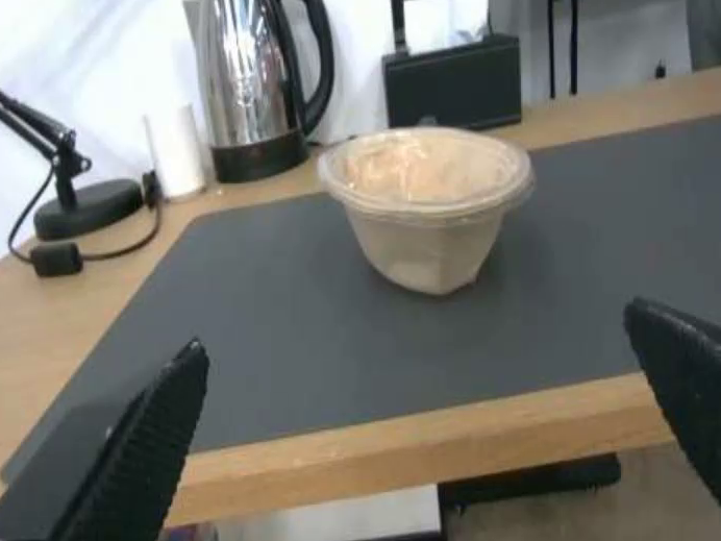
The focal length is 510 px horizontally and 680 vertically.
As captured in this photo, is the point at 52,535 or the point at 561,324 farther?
the point at 561,324

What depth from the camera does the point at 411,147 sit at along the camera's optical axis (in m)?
0.474

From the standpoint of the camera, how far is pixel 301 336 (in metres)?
0.361

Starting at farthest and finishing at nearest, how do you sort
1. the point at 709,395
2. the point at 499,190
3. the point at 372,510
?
the point at 372,510, the point at 499,190, the point at 709,395

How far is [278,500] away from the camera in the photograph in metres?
0.262

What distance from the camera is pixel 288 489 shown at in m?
0.260

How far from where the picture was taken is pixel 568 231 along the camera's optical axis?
416 millimetres

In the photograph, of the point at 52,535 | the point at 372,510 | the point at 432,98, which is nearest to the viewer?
the point at 52,535

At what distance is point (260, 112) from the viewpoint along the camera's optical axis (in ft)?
2.417

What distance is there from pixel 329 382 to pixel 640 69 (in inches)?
118.19

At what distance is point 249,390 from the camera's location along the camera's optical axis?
0.319 metres

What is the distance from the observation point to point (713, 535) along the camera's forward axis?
101.2 centimetres

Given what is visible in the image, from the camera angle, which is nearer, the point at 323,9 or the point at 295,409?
the point at 295,409

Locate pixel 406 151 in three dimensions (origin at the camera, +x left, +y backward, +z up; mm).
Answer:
(-43, -475, 83)

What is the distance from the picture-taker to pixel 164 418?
9.4 cm

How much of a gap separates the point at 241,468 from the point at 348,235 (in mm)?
270

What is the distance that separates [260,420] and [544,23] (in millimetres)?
2707

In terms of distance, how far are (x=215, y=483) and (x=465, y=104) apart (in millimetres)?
601

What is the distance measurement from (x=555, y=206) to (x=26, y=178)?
2.984 feet

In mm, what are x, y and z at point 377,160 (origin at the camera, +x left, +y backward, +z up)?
(-16, -475, 77)

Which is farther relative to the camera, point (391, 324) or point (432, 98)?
point (432, 98)

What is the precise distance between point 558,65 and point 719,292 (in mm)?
2664

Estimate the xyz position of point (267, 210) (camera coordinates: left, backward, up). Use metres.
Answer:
(0.114, -0.623, 0.055)
